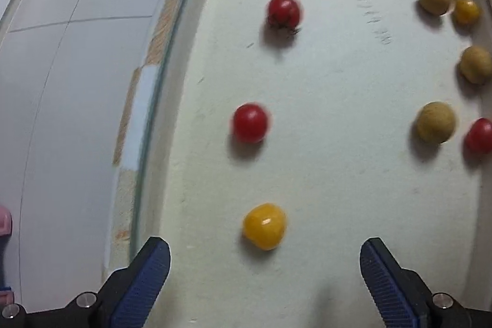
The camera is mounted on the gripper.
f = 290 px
Is the width of the yellow tomato at <265, 223> small enough for fingers that open to 1 centimeter? Answer yes or no.
No
How must the tray at <286, 318> translate in the camera frame (left/right, up/down, forward/back) to arrive where the yellow tomato at <265, 223> is? In cm, please.
Left 1.2 centimeters, up 6.0 centimeters, back 1.1 centimeters
With an aperture of 4 centimeters, is the gripper wide enough for the red tomato at <250, 118>? Answer yes or no.
Yes
Tell me whether the red tomato at <250, 118> needs to go down or up in the image to reach the tray at <286, 318>.
Down
